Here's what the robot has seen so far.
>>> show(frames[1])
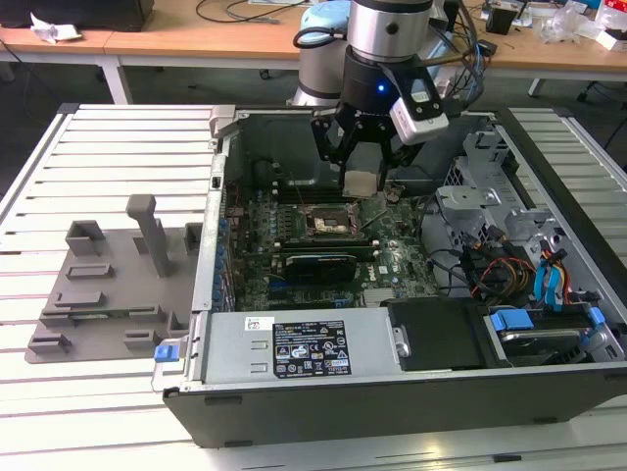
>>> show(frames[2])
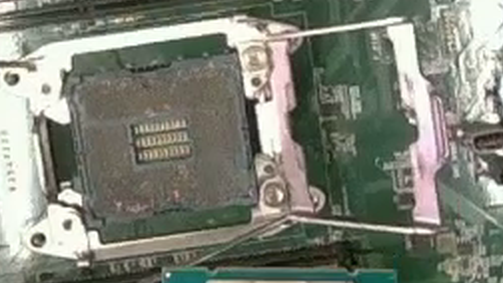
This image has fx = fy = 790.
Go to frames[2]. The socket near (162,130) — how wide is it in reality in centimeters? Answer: about 5.8 centimetres
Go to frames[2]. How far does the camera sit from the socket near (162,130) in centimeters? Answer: about 27.0 centimetres
